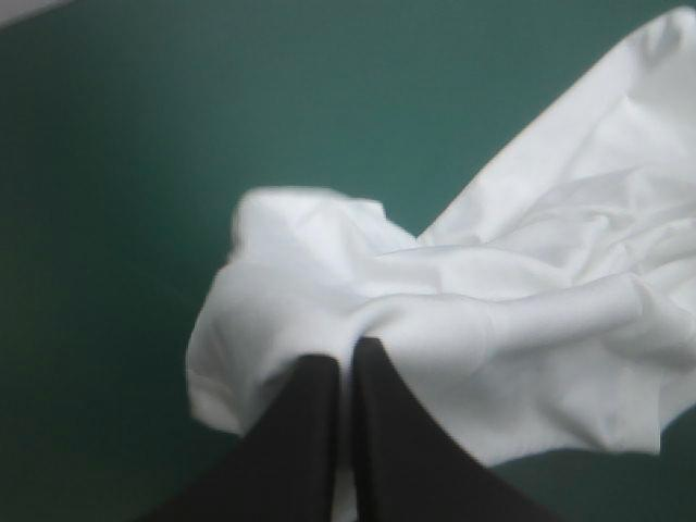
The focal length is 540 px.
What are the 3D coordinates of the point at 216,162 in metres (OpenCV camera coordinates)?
(-0.099, -0.056, 0.422)

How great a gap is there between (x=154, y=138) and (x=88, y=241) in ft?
0.307

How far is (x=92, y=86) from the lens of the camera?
436 millimetres

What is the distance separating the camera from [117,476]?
0.362 meters

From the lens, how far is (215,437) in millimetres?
368

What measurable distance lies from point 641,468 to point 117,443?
355 millimetres

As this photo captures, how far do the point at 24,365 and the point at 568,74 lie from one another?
0.472 meters

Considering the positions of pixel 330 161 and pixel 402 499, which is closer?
pixel 402 499

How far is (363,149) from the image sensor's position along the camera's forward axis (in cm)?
42.8

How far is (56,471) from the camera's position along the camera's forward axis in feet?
1.187

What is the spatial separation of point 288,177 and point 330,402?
0.340 meters

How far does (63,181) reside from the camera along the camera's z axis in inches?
16.29

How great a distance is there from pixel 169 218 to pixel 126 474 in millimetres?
180

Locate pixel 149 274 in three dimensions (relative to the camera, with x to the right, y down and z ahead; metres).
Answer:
(-0.143, 0.030, 0.399)

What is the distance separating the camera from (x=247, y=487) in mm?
65

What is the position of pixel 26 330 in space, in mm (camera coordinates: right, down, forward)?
(-224, 68, 384)

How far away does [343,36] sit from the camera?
0.456 m

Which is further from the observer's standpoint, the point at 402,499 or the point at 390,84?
the point at 390,84

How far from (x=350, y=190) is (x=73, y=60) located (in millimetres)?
251

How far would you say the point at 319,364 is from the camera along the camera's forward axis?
10.1cm

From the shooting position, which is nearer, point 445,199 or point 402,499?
point 402,499
